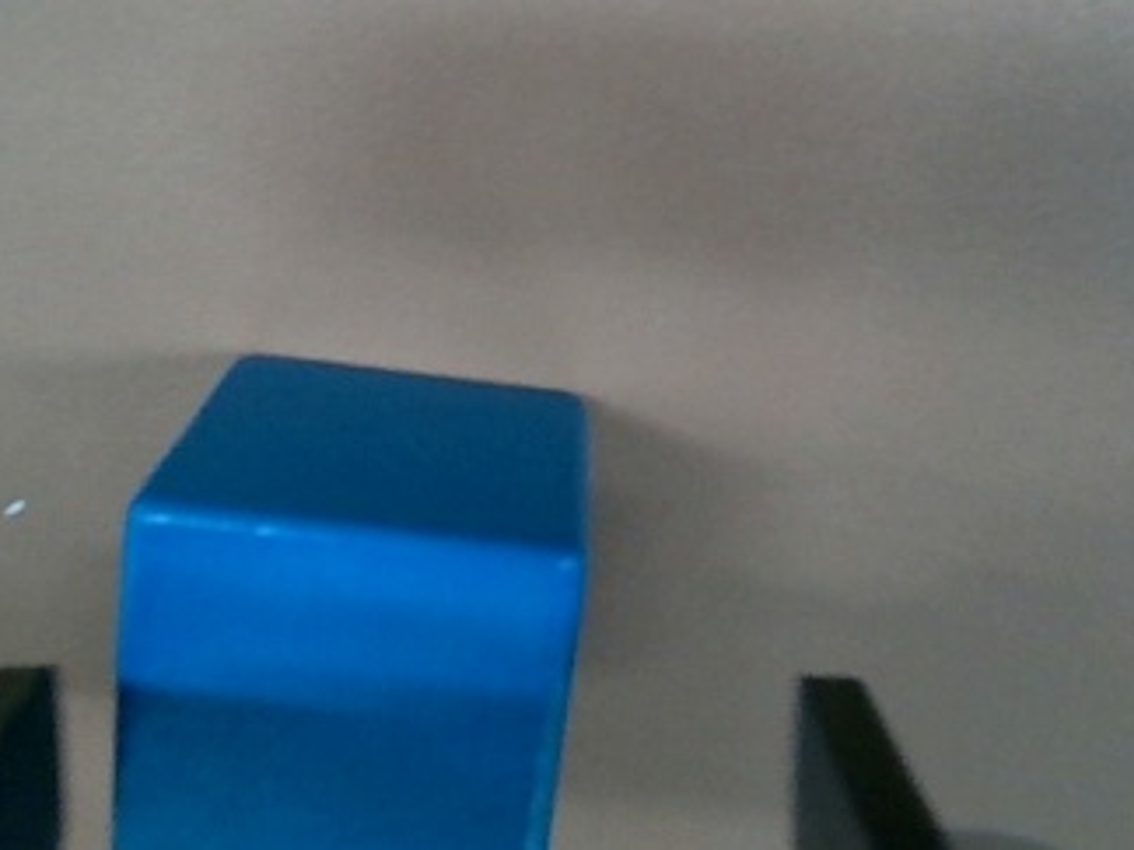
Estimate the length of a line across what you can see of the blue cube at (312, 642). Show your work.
Actual size: about 4.8 cm
Endpoints: (116, 618), (571, 675)
Size in the image = sqrt((571 - 116)^2 + (675 - 618)^2) = 459 px
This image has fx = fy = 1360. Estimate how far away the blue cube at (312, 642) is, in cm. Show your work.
Depth = focal length * actual size / size in the image = 1360 * 4.8 / 459 = 14.2 cm
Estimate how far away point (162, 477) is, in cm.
14.4
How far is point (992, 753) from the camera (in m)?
0.196
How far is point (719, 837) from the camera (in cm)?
20.0
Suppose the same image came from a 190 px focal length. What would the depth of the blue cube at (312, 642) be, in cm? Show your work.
Depth = focal length * actual size / size in the image = 190 * 4.8 / 459 = 2.0 cm
